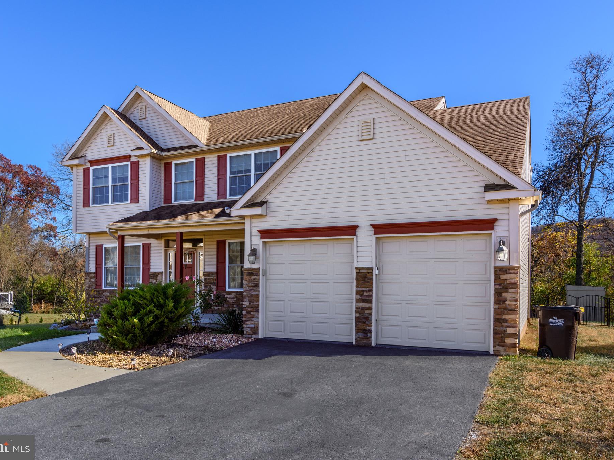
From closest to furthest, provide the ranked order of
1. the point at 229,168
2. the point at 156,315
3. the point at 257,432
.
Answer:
the point at 257,432, the point at 156,315, the point at 229,168

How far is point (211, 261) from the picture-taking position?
50.4 feet

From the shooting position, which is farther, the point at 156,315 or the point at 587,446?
the point at 156,315

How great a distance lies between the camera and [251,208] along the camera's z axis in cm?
1142

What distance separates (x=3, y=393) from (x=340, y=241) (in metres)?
7.03

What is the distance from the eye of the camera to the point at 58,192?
38.0 m

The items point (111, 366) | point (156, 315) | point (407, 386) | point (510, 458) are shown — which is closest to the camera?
point (510, 458)

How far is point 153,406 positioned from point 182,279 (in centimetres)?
963

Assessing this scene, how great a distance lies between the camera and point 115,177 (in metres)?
16.8

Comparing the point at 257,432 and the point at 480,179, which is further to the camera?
the point at 480,179

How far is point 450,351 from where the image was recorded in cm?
933

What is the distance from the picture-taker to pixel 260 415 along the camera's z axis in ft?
18.7

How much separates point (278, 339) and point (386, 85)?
662 cm

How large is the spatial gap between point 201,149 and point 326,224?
691cm

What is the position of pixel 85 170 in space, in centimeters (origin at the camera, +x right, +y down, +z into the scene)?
(-857, -232, 1726)

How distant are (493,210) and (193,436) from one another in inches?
279

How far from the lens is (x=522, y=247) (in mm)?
12142

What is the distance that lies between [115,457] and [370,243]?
694 cm

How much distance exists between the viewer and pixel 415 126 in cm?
999

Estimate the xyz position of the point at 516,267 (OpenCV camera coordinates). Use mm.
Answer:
(4118, 731, 8814)

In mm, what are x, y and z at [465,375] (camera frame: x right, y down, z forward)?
(2609, 2400, 7375)

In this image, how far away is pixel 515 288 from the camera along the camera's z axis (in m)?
8.79

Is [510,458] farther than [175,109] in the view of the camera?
No
